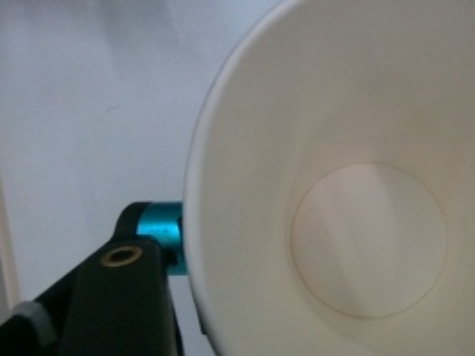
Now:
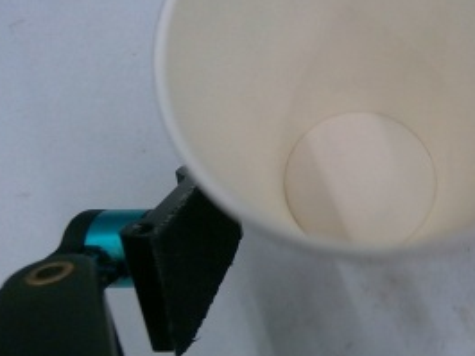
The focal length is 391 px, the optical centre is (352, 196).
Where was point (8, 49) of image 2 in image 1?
[105, 127]
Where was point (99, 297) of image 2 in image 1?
on the gripper
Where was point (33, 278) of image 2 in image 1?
on the gripper
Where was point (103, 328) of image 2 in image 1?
on the gripper
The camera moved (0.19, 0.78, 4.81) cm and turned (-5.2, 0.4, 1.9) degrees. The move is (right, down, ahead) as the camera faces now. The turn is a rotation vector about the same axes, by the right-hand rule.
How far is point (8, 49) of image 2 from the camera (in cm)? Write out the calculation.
In image 1: (105, 127)
Lens distortion: small
Without the rotation = (105, 127) rotated by (5.2, -0.4, -1.9) degrees = (93, 98)
Shift in x = 93 - 8 = 85 px
Pixels from centre = 93 - 352 = -259 px
Depth = (focal length * move right - pixels from centre * move ahead) / shift = (391 * 0.19 - (-259) * 4.81) / 85 = (74.29 - (-1245.79)) / 85 = 1320.08 / 85 = 15.5 cm
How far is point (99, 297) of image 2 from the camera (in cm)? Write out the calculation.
In image 1: it moves with the camera, so can't triangulate
Estimated depth ~ 5.9 cm
